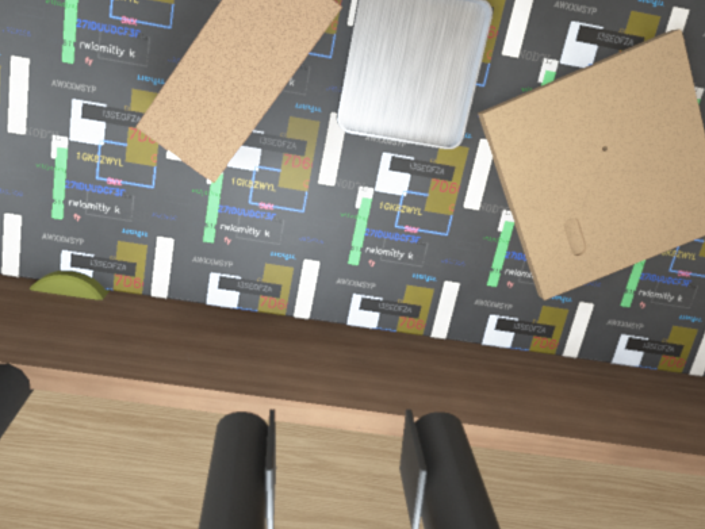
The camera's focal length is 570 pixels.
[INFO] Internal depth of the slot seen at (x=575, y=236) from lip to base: 5 millimeters
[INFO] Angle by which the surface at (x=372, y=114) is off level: 0 degrees
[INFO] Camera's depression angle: 71 degrees
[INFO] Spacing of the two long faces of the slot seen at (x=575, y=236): 17 millimeters
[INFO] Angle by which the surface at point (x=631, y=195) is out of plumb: 90 degrees
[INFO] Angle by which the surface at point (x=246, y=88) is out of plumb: 90 degrees
